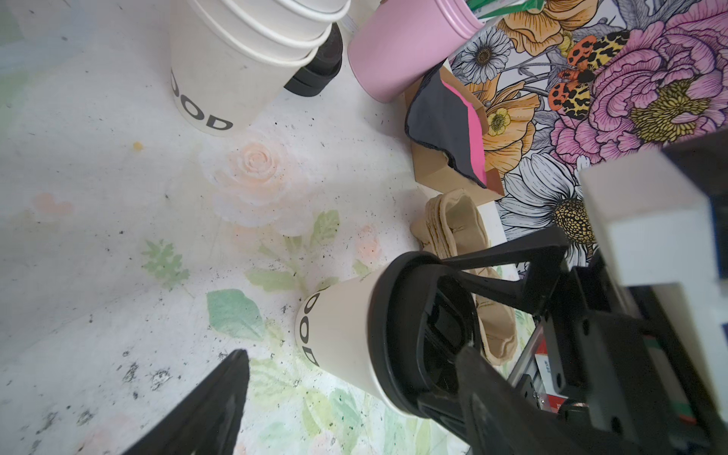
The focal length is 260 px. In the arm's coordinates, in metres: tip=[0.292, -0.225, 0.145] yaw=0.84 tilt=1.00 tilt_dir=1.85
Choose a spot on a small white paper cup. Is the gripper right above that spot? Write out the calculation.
Small white paper cup: pixel (343, 327)
Where the gripper would land: (240, 337)
Offset right in the image ≈ 0.040 m
Offset up in the image ≈ 0.008 m
Image right, in the arm's axes = (cos(yaw), sin(yaw)) = (cos(0.84), sin(0.84)) = (0.667, 0.745)
Image up, in the arm's axes = (-sin(yaw), cos(yaw)) = (-0.745, 0.667)
Move = offset right · image right + offset up · image up = 0.040 · (0.667, 0.745) + 0.008 · (-0.745, 0.667) = (0.021, 0.035) m
Target = tip + move = (0.292, -0.225) + (0.021, 0.035) = (0.313, -0.190) m
Length of the move = √(0.021² + 0.035²) = 0.041 m
Lined up (within 0.02 m)? 0.041 ≥ 0.02, so no
